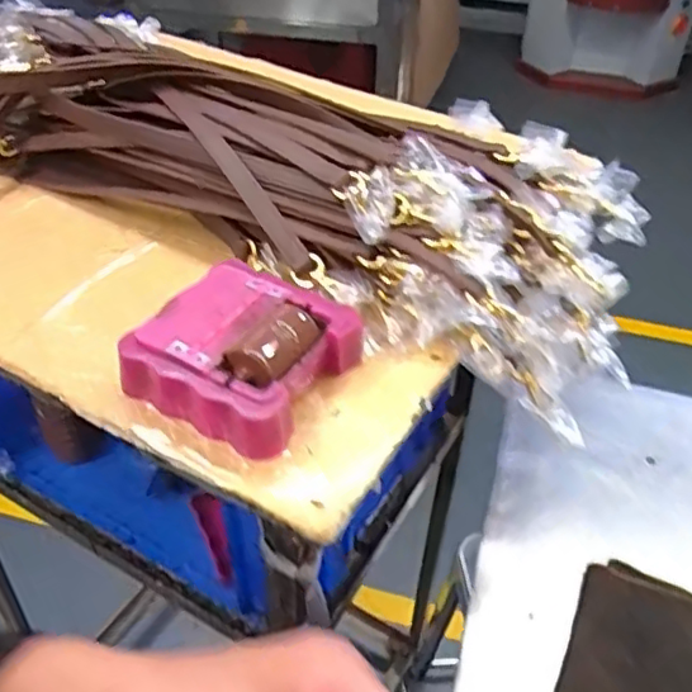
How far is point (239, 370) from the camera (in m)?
0.42
